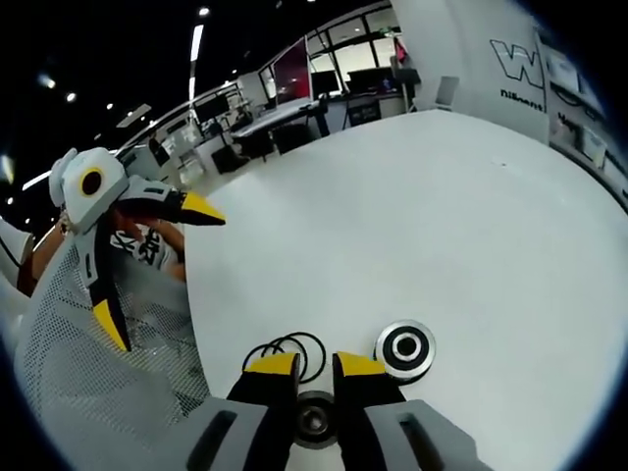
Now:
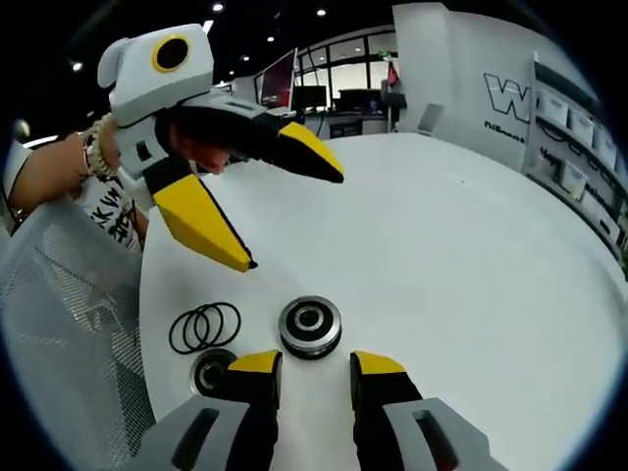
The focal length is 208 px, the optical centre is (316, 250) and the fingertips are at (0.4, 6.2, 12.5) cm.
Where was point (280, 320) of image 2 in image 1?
[375, 346]
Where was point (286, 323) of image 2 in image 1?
[382, 350]
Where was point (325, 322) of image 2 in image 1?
[422, 351]
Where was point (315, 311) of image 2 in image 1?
[412, 339]
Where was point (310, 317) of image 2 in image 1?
[408, 346]
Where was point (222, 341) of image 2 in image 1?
[308, 378]
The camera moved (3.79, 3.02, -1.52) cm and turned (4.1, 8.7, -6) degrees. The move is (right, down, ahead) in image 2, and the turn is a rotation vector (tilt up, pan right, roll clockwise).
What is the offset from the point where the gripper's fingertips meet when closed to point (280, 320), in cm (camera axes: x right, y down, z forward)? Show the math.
Same point in image 1: (375, 346)
Lens distortion: too large to triangulate
Depth ≈ 13.5 cm
Right of the camera ≈ -2.5 cm
Down from the camera ≈ 4.8 cm
From the fingertips = (right, down, depth) - fingertips = (-2.5, 4.8, 13.5) - (0.4, 6.2, 12.5) = (-2.9, -1.4, 1.0) cm
Between the fingers? maybe
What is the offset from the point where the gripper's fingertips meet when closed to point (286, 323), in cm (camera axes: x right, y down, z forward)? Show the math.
Same point in image 1: (382, 350)
Lens distortion: too large to triangulate
Depth ≈ 13.2 cm
Right of the camera ≈ -2.1 cm
Down from the camera ≈ 4.9 cm
From the fingertips = (right, down, depth) - fingertips = (-2.1, 4.9, 13.2) - (0.4, 6.2, 12.5) = (-2.5, -1.3, 0.7) cm
Between the fingers? maybe
